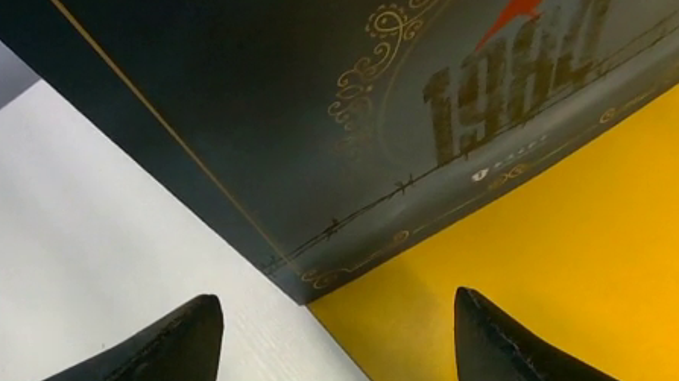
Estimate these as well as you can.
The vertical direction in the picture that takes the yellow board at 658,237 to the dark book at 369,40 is up.
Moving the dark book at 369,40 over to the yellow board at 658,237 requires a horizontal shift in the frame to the right.
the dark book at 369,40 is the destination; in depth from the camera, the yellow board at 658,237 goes closer
